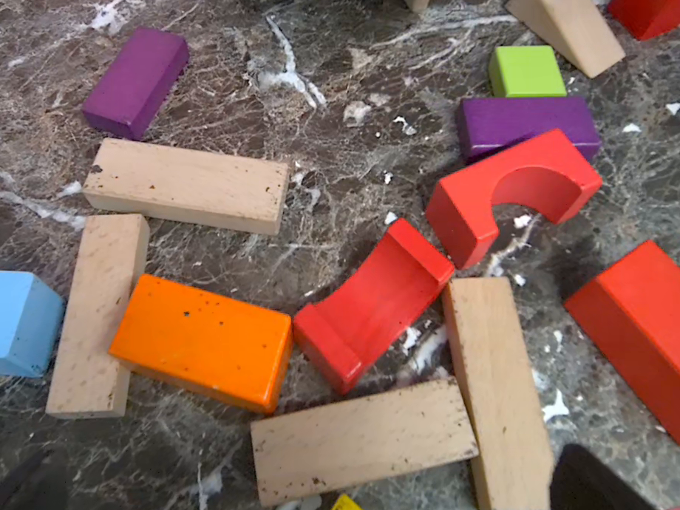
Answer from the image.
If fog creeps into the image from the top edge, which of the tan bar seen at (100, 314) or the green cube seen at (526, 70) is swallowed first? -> the green cube
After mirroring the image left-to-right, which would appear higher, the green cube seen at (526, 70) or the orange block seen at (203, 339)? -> the green cube
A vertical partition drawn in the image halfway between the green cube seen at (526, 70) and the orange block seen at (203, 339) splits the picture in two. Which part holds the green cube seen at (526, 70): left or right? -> right
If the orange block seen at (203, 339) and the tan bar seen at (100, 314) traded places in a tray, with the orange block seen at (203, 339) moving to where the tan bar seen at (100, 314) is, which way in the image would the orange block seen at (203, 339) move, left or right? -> left
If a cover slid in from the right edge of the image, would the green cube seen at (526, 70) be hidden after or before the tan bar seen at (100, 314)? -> before
